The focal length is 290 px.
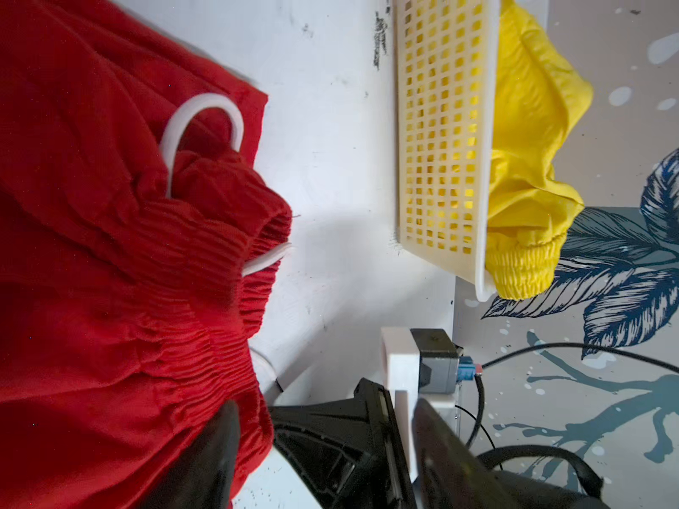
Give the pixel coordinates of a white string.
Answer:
[200,105]

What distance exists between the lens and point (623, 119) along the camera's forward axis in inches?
17.43

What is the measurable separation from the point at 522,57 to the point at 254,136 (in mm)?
231

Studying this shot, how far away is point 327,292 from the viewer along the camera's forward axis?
26.8 cm

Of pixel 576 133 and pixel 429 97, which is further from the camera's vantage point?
pixel 576 133

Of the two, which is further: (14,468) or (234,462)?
(14,468)

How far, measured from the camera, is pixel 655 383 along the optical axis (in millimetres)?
480

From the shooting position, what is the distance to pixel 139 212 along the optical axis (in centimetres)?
10.8

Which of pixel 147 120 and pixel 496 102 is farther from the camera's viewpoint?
pixel 496 102

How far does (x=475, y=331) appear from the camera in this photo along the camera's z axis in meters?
0.645

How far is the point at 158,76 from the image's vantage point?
0.127 metres

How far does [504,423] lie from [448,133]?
629mm

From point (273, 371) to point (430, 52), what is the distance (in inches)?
11.77

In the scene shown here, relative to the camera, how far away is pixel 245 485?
21.4 centimetres

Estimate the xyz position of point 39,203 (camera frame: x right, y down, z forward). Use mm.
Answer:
(-109, -17, 97)

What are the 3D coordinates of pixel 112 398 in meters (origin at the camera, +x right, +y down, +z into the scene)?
(-0.101, 0.059, 0.122)

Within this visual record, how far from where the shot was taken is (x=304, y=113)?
219mm

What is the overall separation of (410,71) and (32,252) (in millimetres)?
322
